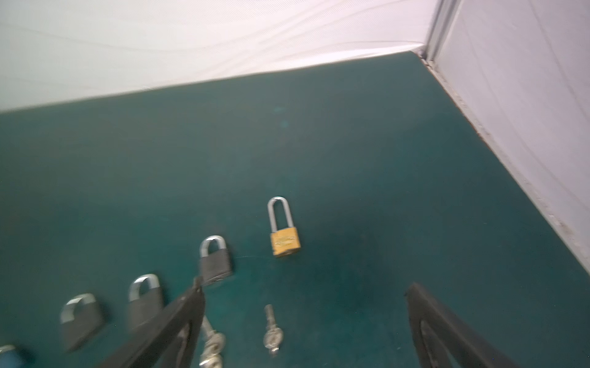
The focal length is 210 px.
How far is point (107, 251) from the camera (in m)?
0.267
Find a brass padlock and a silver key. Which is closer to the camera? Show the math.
Brass padlock: pixel (283, 238), depth: about 24.2 cm
Silver key: pixel (273, 336), depth: about 20.0 cm
Depths: 20.0 < 24.2
Closer: silver key
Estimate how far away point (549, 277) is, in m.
0.206
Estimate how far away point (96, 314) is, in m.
0.220
